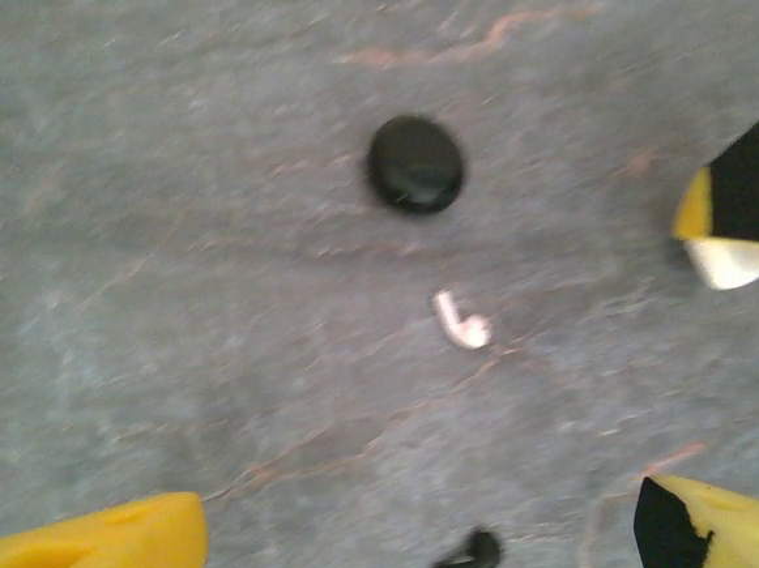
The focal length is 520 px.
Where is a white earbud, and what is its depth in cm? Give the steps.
Location: (460, 321)
Edge pixels: (432, 303), (487, 343)
Apparent span = √((487 - 432)² + (343 - 303)²) = 68 px
Actual span ≈ 3.3 cm
Distance from the camera = focal length × actual span / apparent span = 520 × 3.3 / 68 = 25.2 cm
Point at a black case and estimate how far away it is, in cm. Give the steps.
Location: (416, 165)
Edge pixels: (367, 164), (464, 164)
Apparent span = 464 - 367 = 97 px
Actual span ≈ 4.7 cm
Distance from the camera = focal length × actual span / apparent span = 520 × 4.7 / 97 = 25.2 cm
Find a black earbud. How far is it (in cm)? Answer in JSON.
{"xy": [470, 555], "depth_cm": 23.3}
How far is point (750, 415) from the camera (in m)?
0.301
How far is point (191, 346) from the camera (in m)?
0.213
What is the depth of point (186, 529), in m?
0.085
